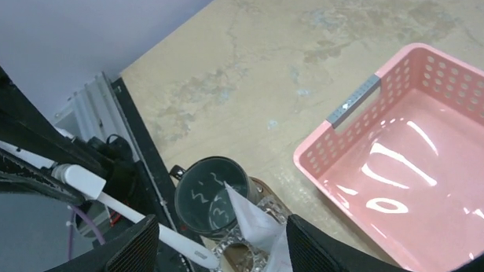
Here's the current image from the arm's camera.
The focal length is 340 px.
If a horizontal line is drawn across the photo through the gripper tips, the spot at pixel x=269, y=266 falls below it.
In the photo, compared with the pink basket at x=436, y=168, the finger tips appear lower.
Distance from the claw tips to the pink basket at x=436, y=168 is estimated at 36 centimeters.
